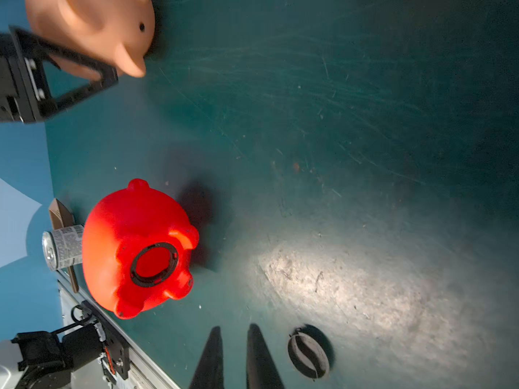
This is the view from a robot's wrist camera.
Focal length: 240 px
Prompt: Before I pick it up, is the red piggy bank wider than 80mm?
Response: yes

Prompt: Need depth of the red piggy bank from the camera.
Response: Its depth is about 204mm.

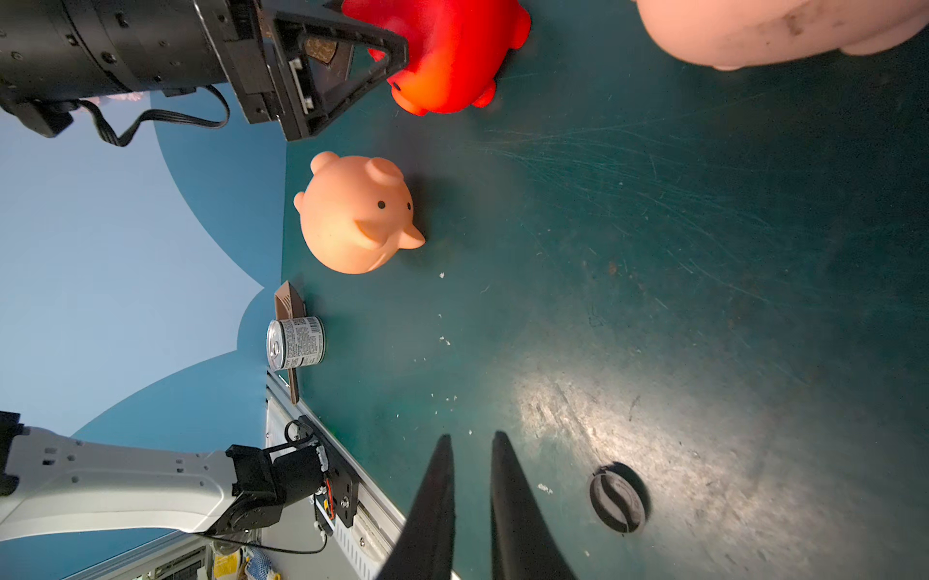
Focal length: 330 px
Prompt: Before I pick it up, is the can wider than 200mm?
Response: no

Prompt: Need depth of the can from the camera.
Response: Its depth is about 498mm.

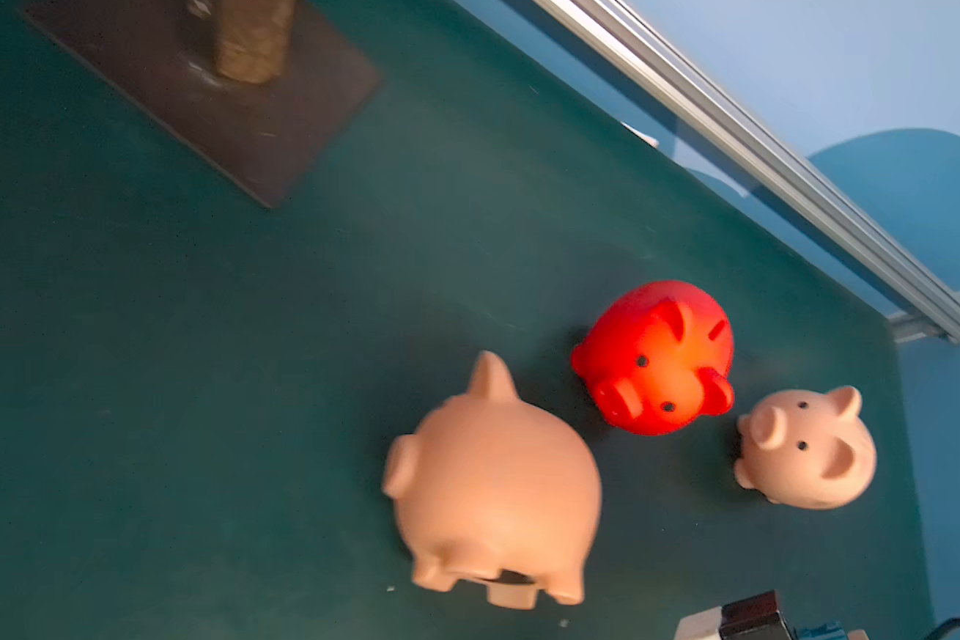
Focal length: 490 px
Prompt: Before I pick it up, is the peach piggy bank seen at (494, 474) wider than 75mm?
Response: yes

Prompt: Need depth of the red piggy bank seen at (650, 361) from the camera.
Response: Its depth is about 334mm.

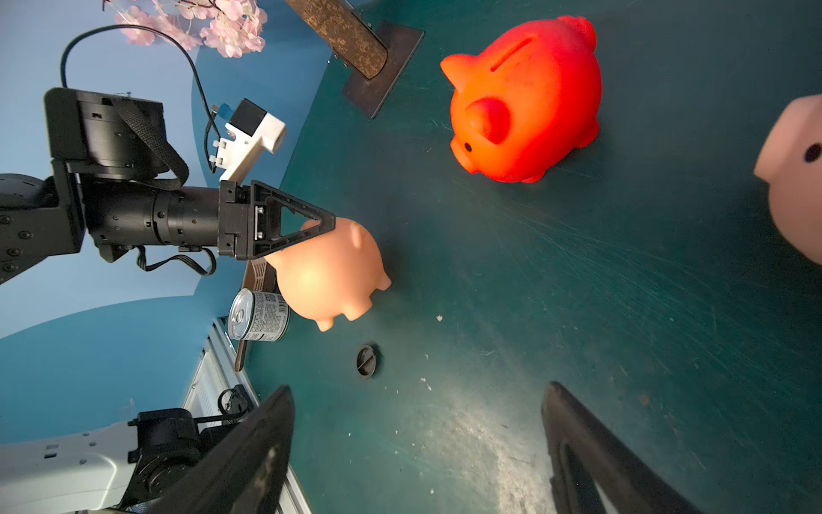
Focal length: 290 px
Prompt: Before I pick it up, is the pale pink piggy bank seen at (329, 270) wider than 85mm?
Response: yes

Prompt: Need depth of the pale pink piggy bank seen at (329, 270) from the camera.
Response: Its depth is about 284mm.

